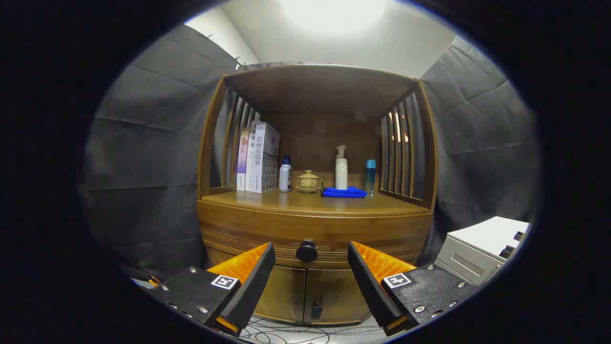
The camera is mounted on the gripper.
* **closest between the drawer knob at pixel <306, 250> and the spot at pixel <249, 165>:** The drawer knob at pixel <306, 250>
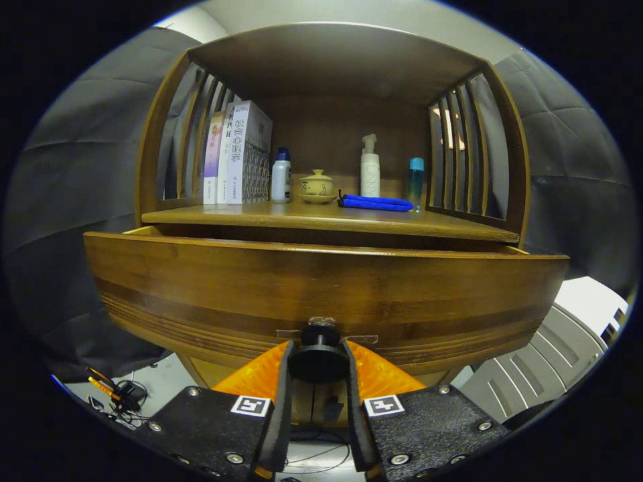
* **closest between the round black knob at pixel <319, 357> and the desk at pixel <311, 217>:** The round black knob
